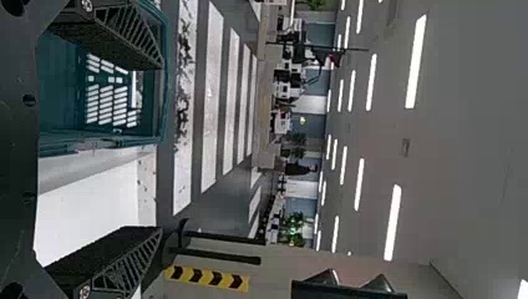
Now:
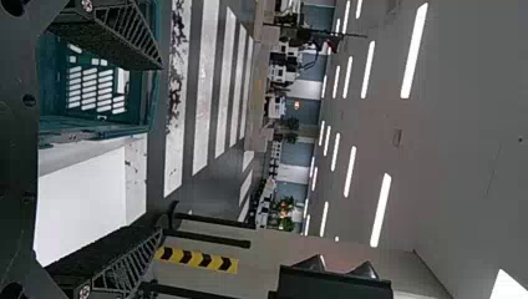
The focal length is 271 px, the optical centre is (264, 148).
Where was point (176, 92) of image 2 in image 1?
[183, 111]
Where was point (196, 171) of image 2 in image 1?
[204, 188]
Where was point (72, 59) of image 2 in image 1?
[91, 78]
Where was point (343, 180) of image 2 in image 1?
[352, 193]
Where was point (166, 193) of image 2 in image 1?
[175, 211]
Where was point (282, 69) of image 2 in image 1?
[286, 85]
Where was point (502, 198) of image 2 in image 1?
[517, 205]
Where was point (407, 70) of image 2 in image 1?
[411, 80]
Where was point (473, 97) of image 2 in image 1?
[479, 104]
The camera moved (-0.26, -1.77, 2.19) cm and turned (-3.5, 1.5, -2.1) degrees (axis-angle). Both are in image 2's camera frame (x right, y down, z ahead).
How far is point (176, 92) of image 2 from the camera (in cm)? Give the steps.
Match in image 1: (183, 111)
Lens distortion: small
With the camera's turn undone = (183, 111) rotated by (3.5, -1.5, 2.1) degrees = (176, 90)
Parallax in y = 90 - 92 = -2 px, too small to triangulate
Estimated depth ≈ 257.1 cm
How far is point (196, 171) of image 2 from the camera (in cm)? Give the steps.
Match in image 1: (204, 188)
Lens distortion: small
With the camera's turn undone = (204, 188) rotated by (3.5, -1.5, 2.1) degrees = (196, 169)
Parallax in y = 169 - 171 = -2 px, too small to triangulate
Estimated depth ≈ 344.3 cm
